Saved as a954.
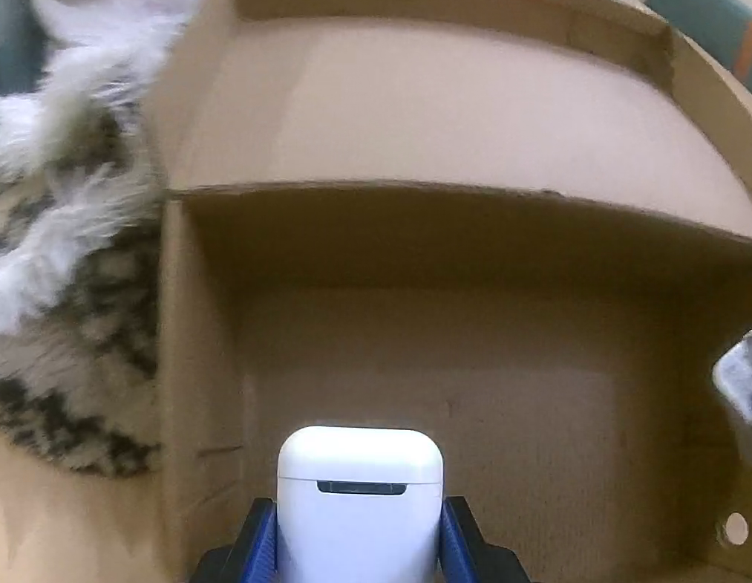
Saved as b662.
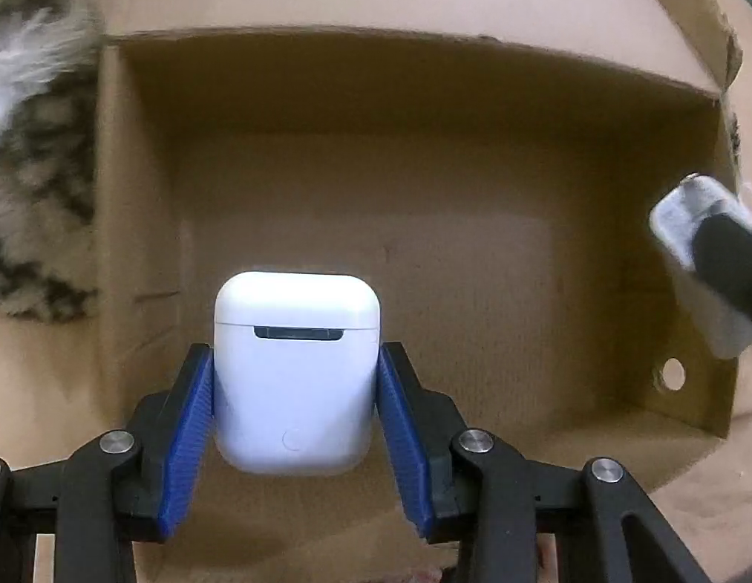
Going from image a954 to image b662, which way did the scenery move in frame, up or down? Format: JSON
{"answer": "up"}
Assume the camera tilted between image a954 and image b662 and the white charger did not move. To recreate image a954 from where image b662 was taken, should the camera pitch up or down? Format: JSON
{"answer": "up"}
